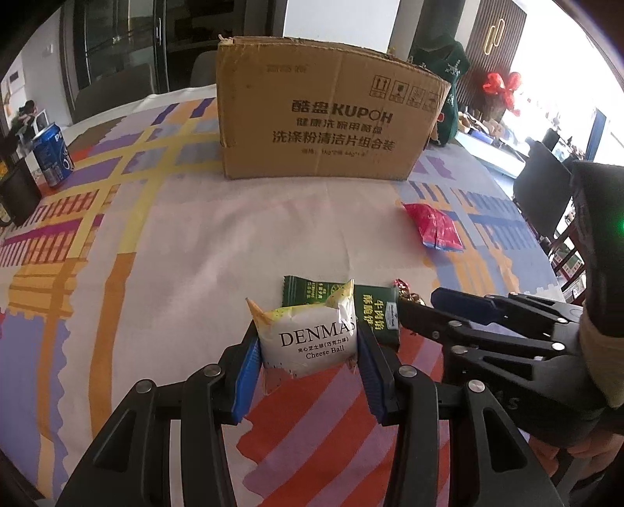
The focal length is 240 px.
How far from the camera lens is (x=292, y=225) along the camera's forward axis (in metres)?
0.218

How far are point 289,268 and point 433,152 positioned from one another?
1.230ft

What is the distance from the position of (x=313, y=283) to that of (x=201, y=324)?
3.42 inches

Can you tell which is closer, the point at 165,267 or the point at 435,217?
the point at 165,267

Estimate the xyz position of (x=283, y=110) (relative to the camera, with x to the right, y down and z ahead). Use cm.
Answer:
(-2.3, -14.0, 18.4)

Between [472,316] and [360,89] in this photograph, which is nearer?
[472,316]

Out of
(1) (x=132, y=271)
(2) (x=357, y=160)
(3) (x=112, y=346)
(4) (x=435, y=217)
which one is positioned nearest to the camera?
(3) (x=112, y=346)

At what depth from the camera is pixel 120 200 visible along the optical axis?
213 millimetres

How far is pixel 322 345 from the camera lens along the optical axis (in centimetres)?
10.1

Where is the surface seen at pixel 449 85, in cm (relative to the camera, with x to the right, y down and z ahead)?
(14.9, -19.0, 16.6)

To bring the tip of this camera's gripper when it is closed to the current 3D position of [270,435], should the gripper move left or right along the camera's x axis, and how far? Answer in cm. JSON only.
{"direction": "left", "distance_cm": 2.4}

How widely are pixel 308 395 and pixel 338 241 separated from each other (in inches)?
5.22

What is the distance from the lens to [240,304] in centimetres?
16.8

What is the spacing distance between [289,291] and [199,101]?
1.672 feet

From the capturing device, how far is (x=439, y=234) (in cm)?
20.5

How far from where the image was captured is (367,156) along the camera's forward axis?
245mm

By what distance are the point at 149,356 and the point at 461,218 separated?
36.6cm

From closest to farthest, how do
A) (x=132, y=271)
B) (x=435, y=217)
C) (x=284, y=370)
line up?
(x=284, y=370), (x=132, y=271), (x=435, y=217)

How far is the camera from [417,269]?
20.9 cm

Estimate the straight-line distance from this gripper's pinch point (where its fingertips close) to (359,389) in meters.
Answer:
0.061

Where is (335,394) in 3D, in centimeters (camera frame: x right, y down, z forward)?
(1.7, 8.5, 14.1)

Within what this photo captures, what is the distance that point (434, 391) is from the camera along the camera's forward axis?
2.43 inches

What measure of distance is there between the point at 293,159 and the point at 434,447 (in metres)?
0.254

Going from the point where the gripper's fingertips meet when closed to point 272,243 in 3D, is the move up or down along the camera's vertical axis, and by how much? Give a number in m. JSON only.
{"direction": "up", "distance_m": 0.054}

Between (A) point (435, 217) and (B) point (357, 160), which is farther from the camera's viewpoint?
(B) point (357, 160)

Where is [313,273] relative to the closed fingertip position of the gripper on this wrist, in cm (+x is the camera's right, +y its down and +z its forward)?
(0.4, -2.8, 6.1)

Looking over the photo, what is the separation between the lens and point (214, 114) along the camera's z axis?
0.357 meters
